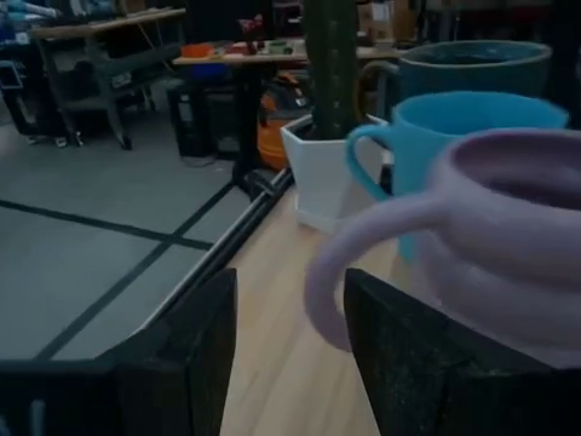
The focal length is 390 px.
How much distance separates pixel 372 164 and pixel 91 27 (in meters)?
3.601

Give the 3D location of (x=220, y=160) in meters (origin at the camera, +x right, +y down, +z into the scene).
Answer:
(-0.583, -0.477, 3.229)

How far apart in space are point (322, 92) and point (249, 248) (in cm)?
23.3

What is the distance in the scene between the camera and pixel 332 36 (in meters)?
0.495

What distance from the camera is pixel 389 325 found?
7.9 cm

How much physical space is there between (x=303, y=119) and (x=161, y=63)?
12.230 feet

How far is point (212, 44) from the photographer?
10.801 feet

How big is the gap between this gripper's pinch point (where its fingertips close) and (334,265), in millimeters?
48

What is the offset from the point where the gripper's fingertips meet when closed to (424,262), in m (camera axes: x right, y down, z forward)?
(0.053, -0.002, 0.056)

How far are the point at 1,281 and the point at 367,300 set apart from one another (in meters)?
2.374

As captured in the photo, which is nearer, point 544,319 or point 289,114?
point 544,319

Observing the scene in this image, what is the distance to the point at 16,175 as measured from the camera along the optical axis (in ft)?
10.568

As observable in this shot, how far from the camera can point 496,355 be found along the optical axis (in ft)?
0.210

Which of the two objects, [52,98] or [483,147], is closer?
[483,147]

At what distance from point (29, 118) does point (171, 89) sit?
1845 millimetres

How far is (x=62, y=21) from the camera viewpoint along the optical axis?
3.447 m

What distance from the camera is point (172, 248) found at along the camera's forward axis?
2.099 m

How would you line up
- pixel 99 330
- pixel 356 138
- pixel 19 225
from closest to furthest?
pixel 356 138, pixel 99 330, pixel 19 225

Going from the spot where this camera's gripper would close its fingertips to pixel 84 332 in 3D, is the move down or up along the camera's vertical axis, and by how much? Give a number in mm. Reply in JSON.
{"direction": "down", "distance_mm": 457}

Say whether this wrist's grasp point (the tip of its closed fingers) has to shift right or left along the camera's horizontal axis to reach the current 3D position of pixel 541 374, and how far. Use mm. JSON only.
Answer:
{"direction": "right", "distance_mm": 26}

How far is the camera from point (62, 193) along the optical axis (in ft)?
9.365

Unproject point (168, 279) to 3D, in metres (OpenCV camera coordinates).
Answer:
(-0.594, 0.297, 1.866)

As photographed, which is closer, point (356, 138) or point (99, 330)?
point (356, 138)

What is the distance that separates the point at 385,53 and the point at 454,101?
254.8cm

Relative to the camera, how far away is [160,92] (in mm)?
4396

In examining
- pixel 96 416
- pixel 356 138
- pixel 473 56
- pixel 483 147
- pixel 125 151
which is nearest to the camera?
pixel 96 416

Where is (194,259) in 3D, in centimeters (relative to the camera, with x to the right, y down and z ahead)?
(-50.2, 21.7, 200.5)
